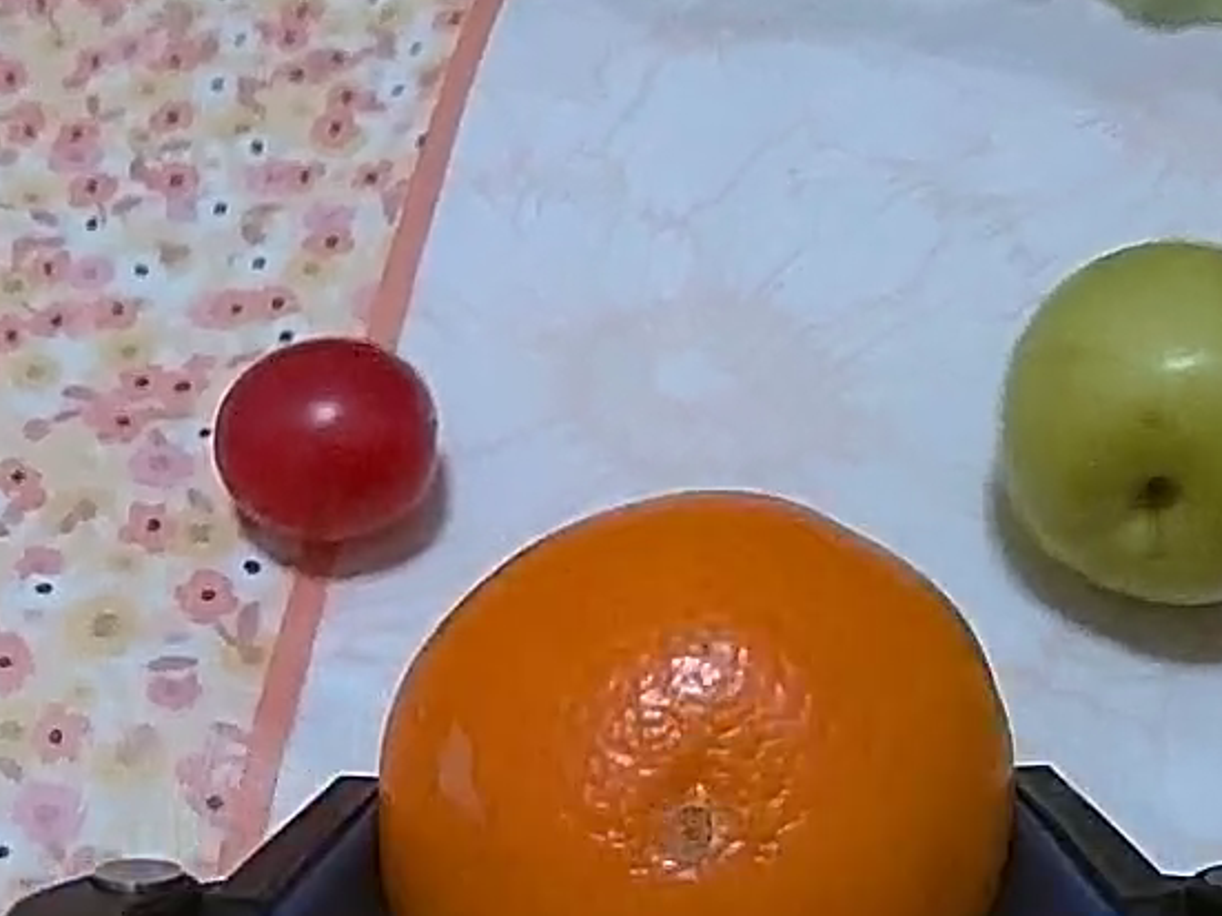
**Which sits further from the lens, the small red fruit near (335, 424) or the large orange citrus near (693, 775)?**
My answer is the small red fruit.

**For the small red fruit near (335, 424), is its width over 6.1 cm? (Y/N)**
N.

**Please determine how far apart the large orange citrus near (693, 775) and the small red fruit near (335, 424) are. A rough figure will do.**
The distance is about 0.13 m.

